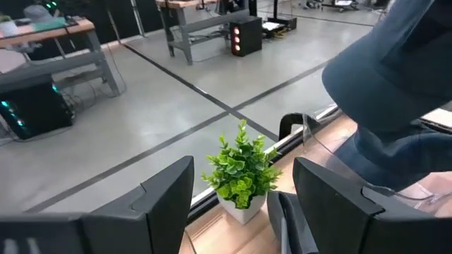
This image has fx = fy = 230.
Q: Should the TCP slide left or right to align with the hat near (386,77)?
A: Right.
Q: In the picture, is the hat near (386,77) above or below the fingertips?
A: Above.
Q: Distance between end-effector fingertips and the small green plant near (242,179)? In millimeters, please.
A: Approximately 237 millimeters.
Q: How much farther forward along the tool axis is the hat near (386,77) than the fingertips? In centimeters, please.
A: Approximately 22.8 centimeters.
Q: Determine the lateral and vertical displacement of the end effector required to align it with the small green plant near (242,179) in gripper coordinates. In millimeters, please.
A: Right: 11 millimeters, down: 131 millimeters.
